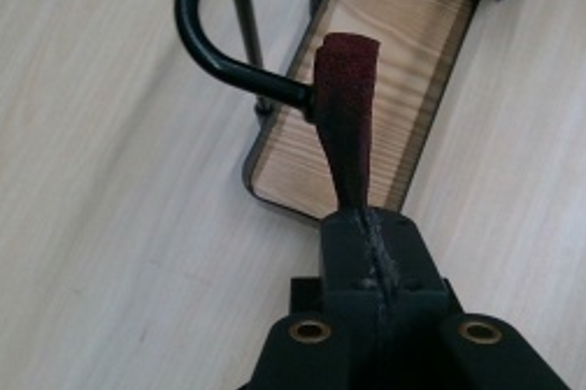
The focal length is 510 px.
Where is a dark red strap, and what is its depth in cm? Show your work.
Pixel: (345, 89)
Endpoints: (314, 118), (370, 122)
Span in pixels = sqrt((370 - 314)**2 + (122 - 118)**2) = 56 px
Actual span ~ 1.4 cm
Depth = focal length * actual span / span in pixels = 510 * 1.4 / 56 = 12.8 cm
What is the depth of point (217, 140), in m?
0.343
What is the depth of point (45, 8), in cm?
36.7
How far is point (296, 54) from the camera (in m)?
0.330
